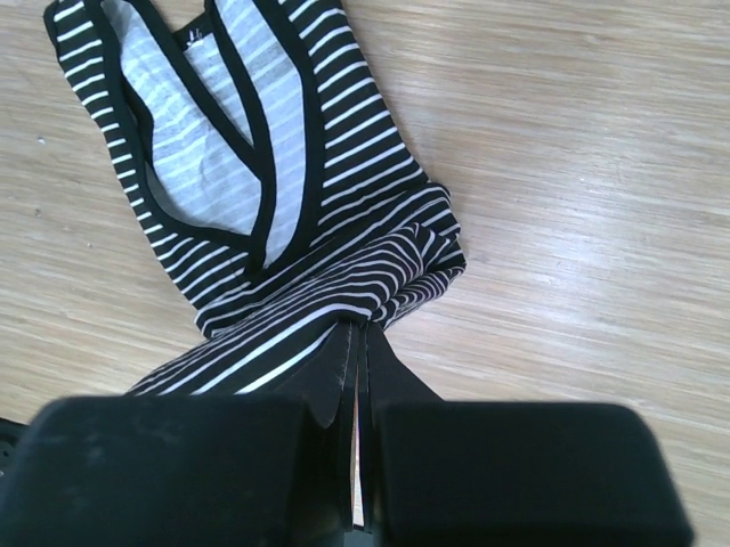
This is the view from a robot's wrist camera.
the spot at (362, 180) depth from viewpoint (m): 0.26
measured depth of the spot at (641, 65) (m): 0.22
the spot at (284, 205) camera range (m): 0.27
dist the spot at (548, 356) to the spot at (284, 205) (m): 0.19
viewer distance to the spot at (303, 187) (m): 0.27
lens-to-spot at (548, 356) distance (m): 0.28
